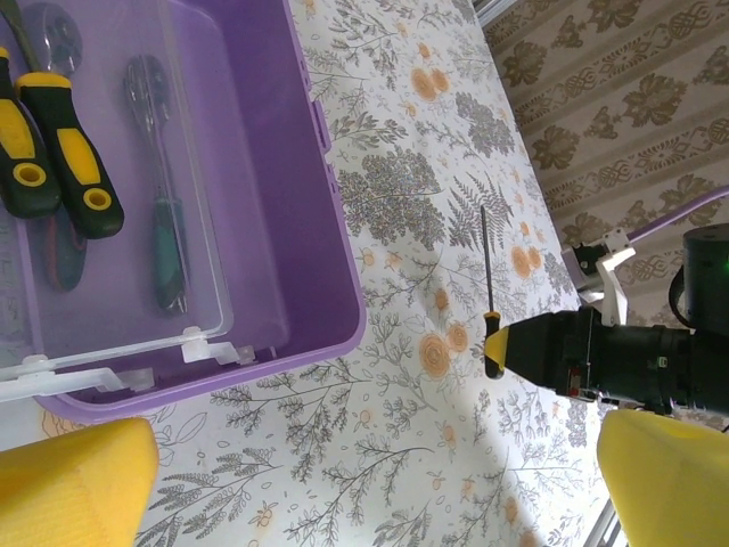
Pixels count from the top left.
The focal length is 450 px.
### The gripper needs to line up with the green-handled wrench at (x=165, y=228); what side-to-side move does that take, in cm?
Roughly 11.2 cm to the left for the green-handled wrench at (x=165, y=228).

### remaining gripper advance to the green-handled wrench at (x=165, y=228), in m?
0.156 m along the approach axis.

